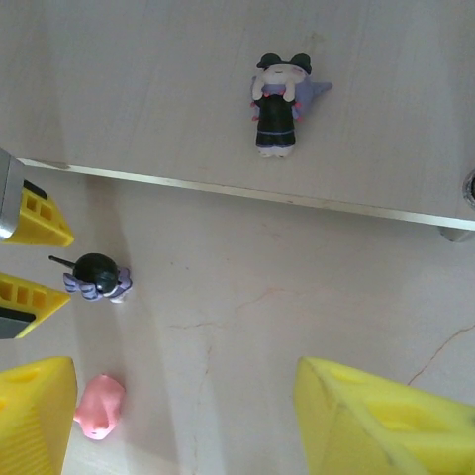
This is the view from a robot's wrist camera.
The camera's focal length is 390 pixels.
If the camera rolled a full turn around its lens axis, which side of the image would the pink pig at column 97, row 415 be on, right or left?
left
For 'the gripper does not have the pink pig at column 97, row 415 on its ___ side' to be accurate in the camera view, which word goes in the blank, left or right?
right
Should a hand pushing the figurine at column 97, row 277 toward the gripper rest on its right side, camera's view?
no
